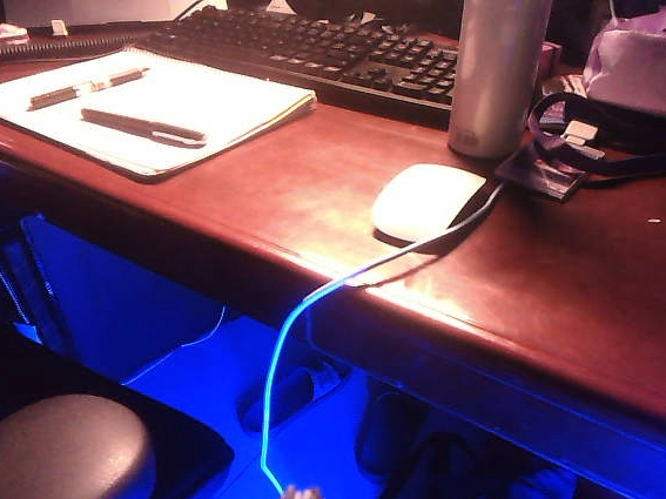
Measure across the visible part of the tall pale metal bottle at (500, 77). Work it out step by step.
Real size: about 6.5 cm
Opposite edges: (456, 72), (535, 82)
Apparent size = sqrt((535 - 456)^2 + (82 - 72)^2) = 80 px
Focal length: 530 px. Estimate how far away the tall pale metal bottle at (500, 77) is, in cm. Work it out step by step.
Distance from the camera = focal length * real size / apparent size = 530 * 6.5 / 80 = 43.1 cm
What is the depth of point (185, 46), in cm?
67.4
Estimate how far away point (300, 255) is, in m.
0.348
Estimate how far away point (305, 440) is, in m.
1.160
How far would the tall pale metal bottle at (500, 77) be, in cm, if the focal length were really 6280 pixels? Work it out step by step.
Distance from the camera = focal length * real size / apparent size = 6280 * 6.5 / 80 = 510.2 cm
